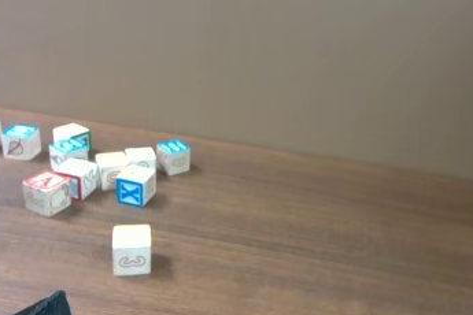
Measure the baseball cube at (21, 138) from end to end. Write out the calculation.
Actual span ≈ 4.0 cm
Opposite edges: (21, 125), (21, 159)
Span in the image = 159 - 125 = 34 px
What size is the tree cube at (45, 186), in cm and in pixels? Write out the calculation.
Actual span ≈ 4.3 cm
Opposite edges: (44, 171), (49, 215)
Span in the image = √((49 - 44)² + (215 - 171)²) = 44 px
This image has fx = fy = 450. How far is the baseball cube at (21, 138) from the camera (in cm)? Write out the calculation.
Depth = focal length · actual span / span in the image = 450 · 4.0 / 34 = 52.9 cm
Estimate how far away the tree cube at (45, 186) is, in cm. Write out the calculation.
Depth = focal length · actual span / span in the image = 450 · 4.3 / 44 = 44.0 cm
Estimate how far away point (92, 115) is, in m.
0.64
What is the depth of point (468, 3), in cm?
54.7
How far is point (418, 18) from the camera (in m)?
0.56
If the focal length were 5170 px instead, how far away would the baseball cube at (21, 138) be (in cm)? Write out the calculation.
Depth = focal length · actual span / span in the image = 5170 · 4.0 / 34 = 608.2 cm
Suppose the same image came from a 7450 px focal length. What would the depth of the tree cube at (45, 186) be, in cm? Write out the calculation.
Depth = focal length · actual span / span in the image = 7450 · 4.3 / 44 = 728.1 cm
